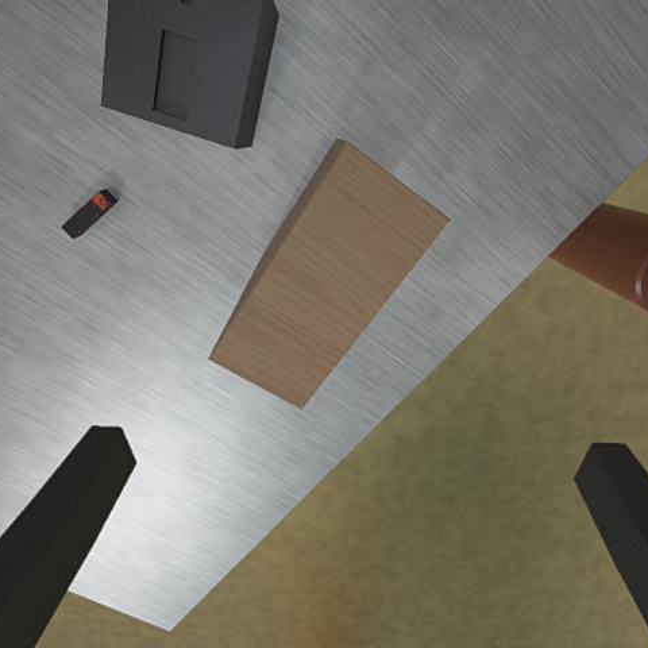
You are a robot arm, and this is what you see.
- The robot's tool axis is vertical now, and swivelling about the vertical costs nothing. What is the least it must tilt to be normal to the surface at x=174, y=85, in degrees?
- 0 degrees
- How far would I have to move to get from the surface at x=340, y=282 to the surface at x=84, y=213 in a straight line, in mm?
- 288 mm
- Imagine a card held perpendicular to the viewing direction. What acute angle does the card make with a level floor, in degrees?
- 24 degrees
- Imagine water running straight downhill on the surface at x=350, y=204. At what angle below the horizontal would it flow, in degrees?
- 0 degrees
